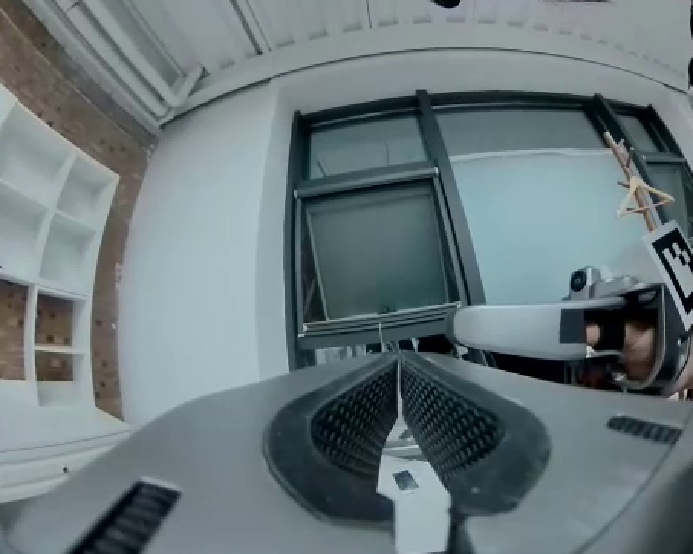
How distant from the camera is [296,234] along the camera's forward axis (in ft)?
4.21

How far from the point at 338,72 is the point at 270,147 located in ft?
2.29

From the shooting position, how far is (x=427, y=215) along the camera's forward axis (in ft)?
4.13

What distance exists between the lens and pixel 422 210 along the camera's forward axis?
4.149ft

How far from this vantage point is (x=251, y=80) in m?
1.26

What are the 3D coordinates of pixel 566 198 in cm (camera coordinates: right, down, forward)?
(134.1, -45.3, 96.2)

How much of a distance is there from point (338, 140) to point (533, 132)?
1.44m

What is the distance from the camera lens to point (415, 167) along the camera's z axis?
1134 mm

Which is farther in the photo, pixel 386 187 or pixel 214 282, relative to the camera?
pixel 386 187

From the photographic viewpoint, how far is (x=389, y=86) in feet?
4.11

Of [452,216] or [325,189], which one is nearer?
[452,216]

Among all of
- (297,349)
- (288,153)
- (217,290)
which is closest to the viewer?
(217,290)

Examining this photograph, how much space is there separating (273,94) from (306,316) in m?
1.39

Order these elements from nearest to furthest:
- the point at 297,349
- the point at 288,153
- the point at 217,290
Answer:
the point at 217,290 < the point at 297,349 < the point at 288,153

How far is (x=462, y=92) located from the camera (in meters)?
1.22

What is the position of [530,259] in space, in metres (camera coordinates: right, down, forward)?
(0.971, -0.067, 0.989)

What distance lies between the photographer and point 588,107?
96.0 centimetres

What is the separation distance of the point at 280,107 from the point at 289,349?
1415 millimetres

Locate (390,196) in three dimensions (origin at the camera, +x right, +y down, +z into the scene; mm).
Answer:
(254, -477, 1297)

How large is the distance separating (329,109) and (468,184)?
1.15 m

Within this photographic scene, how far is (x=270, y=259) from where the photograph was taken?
110.0 centimetres

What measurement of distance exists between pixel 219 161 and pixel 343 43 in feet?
3.62

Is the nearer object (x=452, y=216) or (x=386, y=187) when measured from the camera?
(x=452, y=216)
